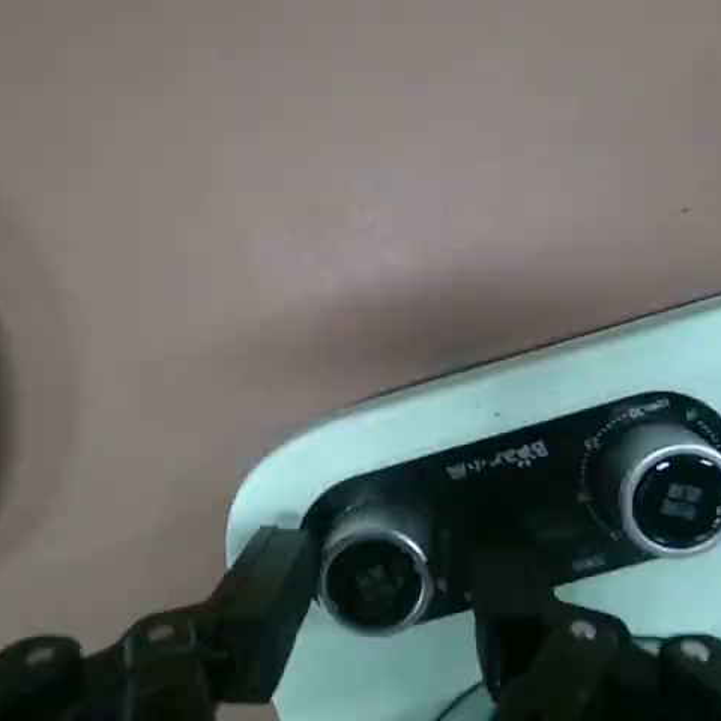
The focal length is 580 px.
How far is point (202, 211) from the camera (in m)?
0.22
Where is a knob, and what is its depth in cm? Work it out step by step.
Location: (376, 577)
Edges: (377, 505), (377, 634)
Size in the image = 634 - 505 = 129 px
True size ≈ 3.4 cm
Depth = focal length · true size / size in the image = 580 · 3.4 / 129 = 15.3 cm
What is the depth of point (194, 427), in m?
0.23
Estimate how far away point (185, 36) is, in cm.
20.8
